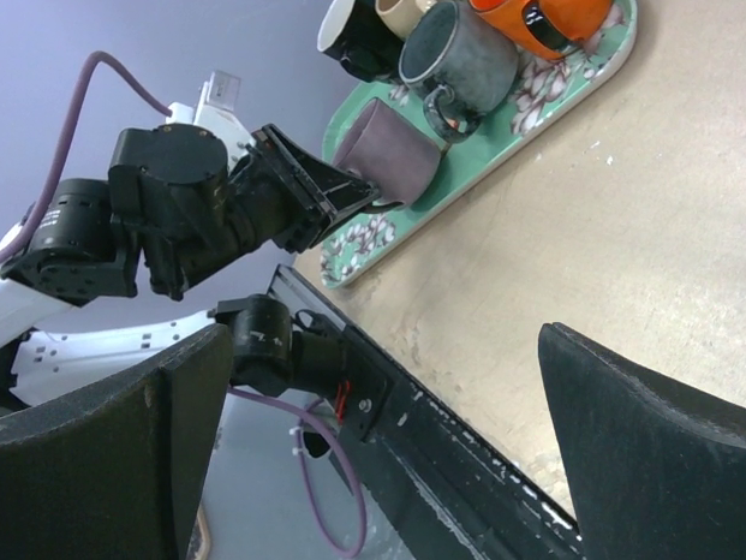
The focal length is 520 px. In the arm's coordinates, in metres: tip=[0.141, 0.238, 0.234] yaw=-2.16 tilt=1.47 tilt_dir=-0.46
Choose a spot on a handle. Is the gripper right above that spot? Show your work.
Handle: at (442, 94)
Going straight down, the gripper lands at: (738, 438)
Error right in the picture ≈ -0.115 m
Error up in the picture ≈ 0.303 m
Picture right, in the arm's axes = (cos(yaw), sin(yaw)) = (cos(-2.16), sin(-2.16)) = (-0.556, -0.831)
Picture up, in the arm's axes = (-sin(yaw), cos(yaw)) = (0.831, -0.556)
Move = error right * picture right + error up * picture up = -0.115 * (-0.556, -0.831) + 0.303 * (0.831, -0.556) = (0.316, -0.073) m
Target = tip + move = (0.141, 0.238) + (0.316, -0.073) = (0.457, 0.165) m
Distance to move = sqrt(0.316^2 + (-0.073)^2) = 0.324 m
Lined up (within 0.02 m)? 0.324 >= 0.02, so no
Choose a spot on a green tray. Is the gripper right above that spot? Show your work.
Green tray: at (555, 85)
Going straight down, the gripper lands at: (738, 438)
Error right in the picture ≈ -0.048 m
Error up in the picture ≈ 0.301 m
Picture right, in the arm's axes = (cos(yaw), sin(yaw)) = (cos(-2.16), sin(-2.16)) = (-0.556, -0.831)
Picture up, in the arm's axes = (-sin(yaw), cos(yaw)) = (0.831, -0.556)
Move = error right * picture right + error up * picture up = -0.048 * (-0.556, -0.831) + 0.301 * (0.831, -0.556) = (0.277, -0.127) m
Target = tip + move = (0.141, 0.238) + (0.277, -0.127) = (0.418, 0.111) m
Distance to move = sqrt(0.277^2 + (-0.127)^2) = 0.305 m
Lined up (within 0.02 m)? 0.305 >= 0.02, so no
